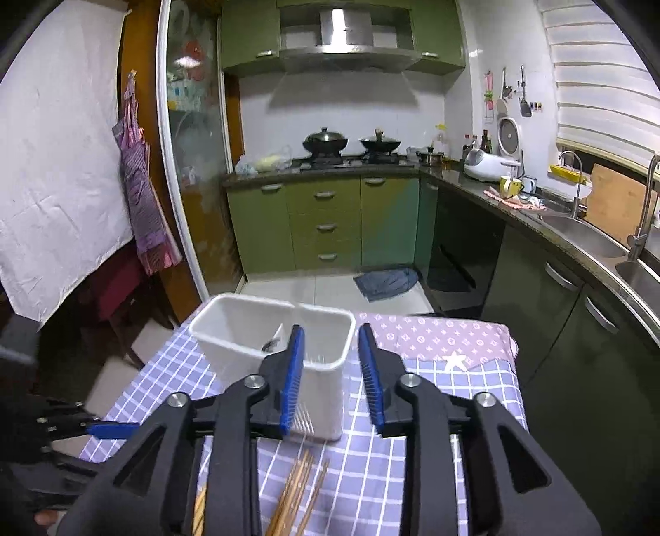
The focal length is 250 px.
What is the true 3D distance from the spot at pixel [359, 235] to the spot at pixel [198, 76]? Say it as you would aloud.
One hundred fifty-two centimetres
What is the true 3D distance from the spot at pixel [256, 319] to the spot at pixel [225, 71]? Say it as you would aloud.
One hundred ninety-six centimetres
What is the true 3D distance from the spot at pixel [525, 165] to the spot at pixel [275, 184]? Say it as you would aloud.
One hundred fifty-seven centimetres
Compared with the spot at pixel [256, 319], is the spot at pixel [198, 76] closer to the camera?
No
